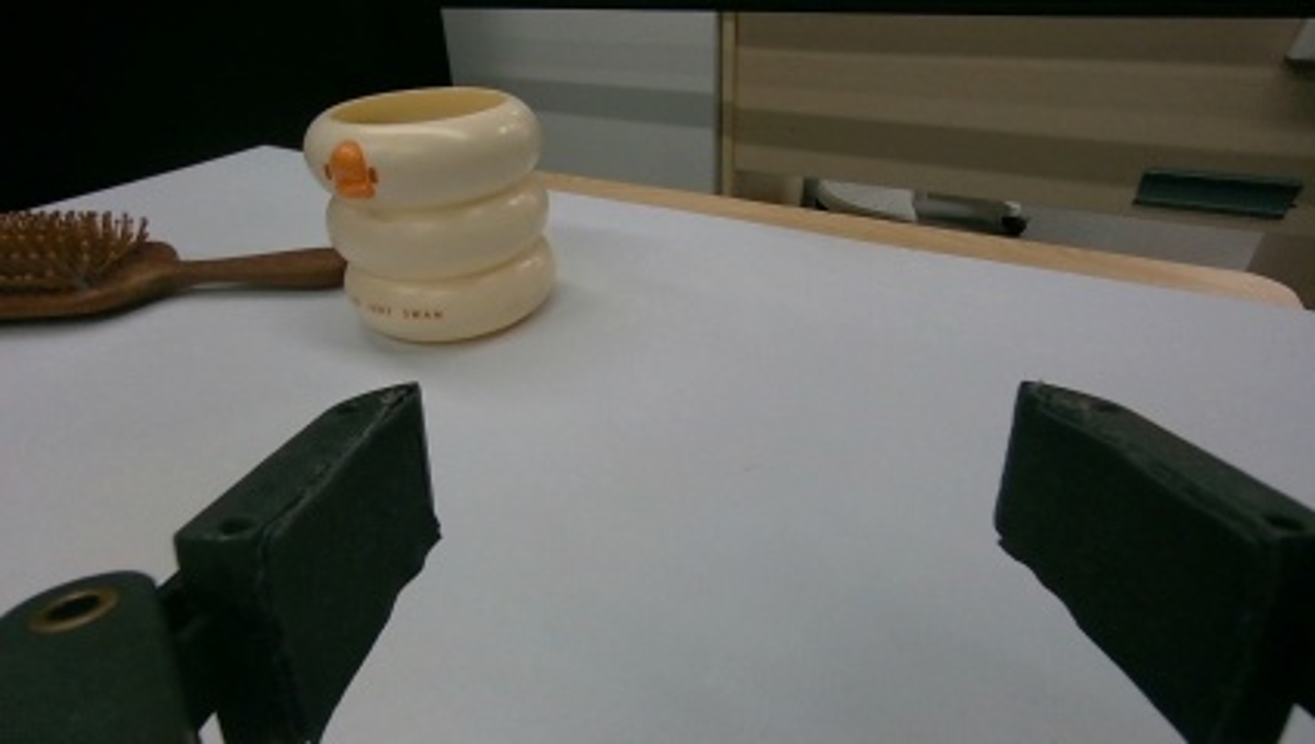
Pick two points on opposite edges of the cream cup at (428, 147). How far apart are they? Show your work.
Real span ~ 9.6 cm
Edge pixels: (305, 147), (538, 147)
Span in the image = 538 - 305 = 233 px
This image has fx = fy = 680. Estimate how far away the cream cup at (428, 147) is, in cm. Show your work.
Depth = focal length * real span / span in the image = 680 * 9.6 / 233 = 28.0 cm
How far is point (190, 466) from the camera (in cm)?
24.9
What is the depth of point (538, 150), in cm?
30.7
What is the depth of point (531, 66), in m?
1.63
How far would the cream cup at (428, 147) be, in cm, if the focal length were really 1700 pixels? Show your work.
Depth = focal length * real span / span in the image = 1700 * 9.6 / 233 = 70.0 cm
